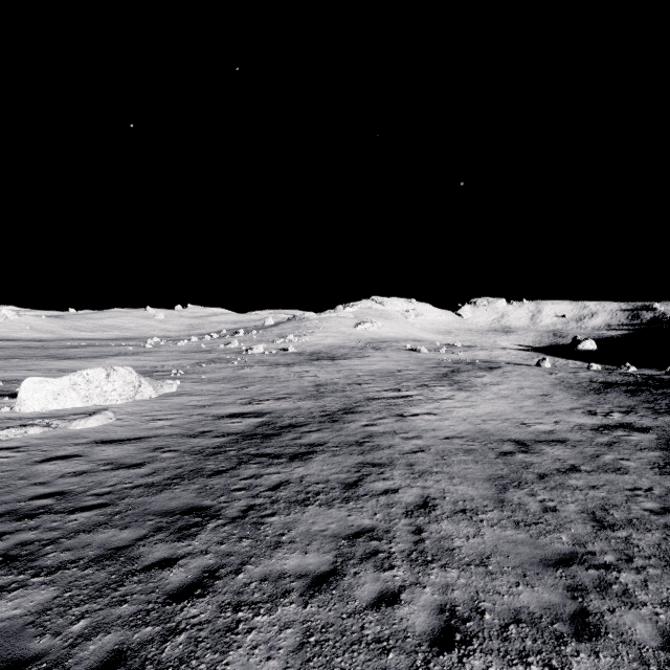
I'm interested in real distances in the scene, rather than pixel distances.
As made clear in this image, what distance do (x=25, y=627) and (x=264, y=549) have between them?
3.60 meters

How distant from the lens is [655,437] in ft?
51.3

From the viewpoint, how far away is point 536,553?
6.89m

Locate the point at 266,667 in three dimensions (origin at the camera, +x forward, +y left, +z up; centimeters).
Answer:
(430, 88, -427)

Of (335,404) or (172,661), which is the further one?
(335,404)

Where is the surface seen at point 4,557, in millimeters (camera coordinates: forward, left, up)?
(6395, 6305, -4246)

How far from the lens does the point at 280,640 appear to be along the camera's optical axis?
4703 millimetres

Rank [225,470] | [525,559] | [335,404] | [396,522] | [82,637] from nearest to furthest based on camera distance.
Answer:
[82,637] < [525,559] < [396,522] < [225,470] < [335,404]

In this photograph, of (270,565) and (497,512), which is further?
(497,512)

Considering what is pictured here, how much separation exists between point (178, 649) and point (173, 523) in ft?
11.4

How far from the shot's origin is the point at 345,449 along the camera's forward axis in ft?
43.0

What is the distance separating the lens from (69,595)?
546 centimetres

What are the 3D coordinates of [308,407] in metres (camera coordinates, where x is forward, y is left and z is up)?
(20.55, 1.64, -4.46)

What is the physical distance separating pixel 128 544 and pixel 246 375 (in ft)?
87.7

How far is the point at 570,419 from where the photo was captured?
18.6 metres

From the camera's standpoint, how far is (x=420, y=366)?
132 ft

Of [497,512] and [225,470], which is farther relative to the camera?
[225,470]

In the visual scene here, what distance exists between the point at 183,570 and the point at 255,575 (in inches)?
53.0

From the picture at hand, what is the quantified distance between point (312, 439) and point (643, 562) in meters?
10.5

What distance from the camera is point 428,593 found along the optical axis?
569cm

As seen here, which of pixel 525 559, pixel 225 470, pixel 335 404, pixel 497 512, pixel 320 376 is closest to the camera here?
pixel 525 559

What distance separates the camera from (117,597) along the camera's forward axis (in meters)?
5.43

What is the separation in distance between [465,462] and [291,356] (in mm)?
41038
